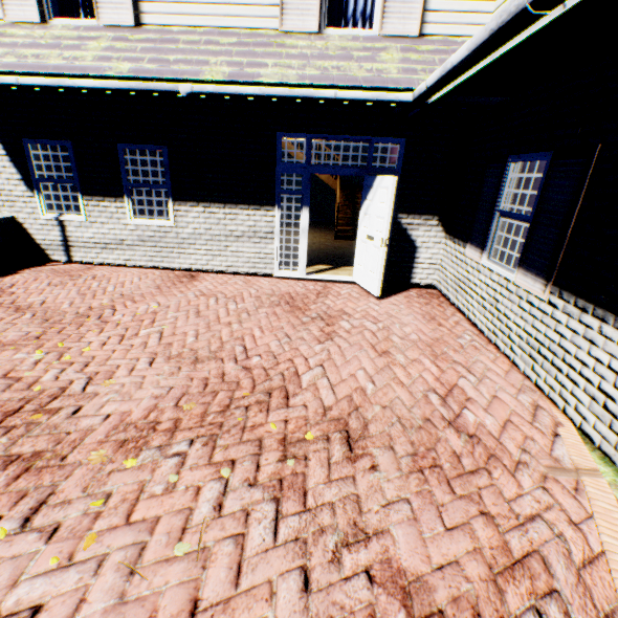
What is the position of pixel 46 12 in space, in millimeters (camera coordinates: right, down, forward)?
(-4771, -5386, 6085)

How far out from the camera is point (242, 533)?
6.84 ft

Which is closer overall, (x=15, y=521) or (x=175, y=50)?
(x=15, y=521)

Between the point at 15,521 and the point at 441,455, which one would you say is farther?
the point at 441,455

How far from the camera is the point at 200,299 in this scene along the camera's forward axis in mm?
6136

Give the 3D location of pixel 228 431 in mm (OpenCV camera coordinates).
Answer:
(-719, 1092, 2957)

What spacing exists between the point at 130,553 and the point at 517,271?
16.4ft

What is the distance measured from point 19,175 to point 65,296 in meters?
3.64

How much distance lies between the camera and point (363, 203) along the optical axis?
6942mm

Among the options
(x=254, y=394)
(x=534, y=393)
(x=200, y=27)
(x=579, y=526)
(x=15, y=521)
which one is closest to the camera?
(x=15, y=521)

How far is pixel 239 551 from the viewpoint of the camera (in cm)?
198

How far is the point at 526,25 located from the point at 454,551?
364cm

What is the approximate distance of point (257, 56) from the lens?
5.67 m

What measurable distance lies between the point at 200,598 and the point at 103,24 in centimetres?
850

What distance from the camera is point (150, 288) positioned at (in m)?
6.51

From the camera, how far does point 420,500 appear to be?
8.05 feet

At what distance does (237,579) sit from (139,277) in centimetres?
664

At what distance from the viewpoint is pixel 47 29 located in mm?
6036

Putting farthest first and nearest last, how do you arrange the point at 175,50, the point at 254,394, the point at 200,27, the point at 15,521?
1. the point at 200,27
2. the point at 175,50
3. the point at 254,394
4. the point at 15,521

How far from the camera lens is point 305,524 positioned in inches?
86.0

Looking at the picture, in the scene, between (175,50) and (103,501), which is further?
(175,50)

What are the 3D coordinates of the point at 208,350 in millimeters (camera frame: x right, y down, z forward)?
(-1312, 545, 4344)

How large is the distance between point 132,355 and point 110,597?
2.78 m
